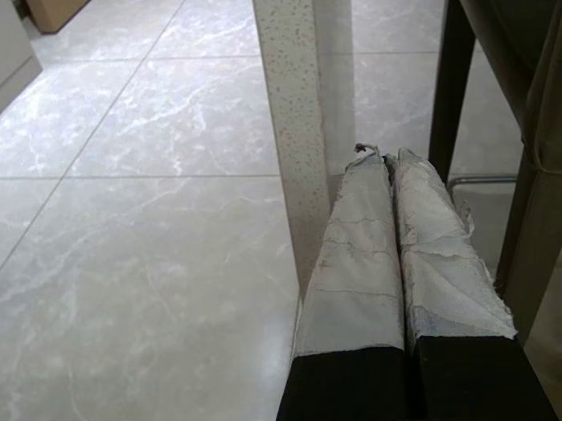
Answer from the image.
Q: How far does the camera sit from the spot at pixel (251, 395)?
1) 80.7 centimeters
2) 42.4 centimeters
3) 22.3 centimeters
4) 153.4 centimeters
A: 1
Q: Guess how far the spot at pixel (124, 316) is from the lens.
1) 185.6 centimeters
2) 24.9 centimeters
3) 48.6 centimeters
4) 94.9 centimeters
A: 4
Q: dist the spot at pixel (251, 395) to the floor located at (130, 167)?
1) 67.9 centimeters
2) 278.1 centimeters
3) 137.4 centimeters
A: 1
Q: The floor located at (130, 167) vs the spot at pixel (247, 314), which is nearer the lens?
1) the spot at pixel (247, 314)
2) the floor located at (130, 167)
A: 1
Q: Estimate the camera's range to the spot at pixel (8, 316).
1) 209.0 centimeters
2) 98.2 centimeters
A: 2
